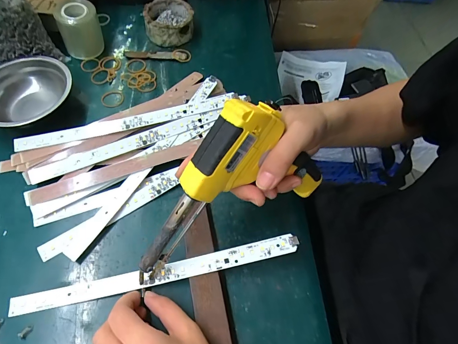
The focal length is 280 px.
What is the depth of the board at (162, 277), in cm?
27.1
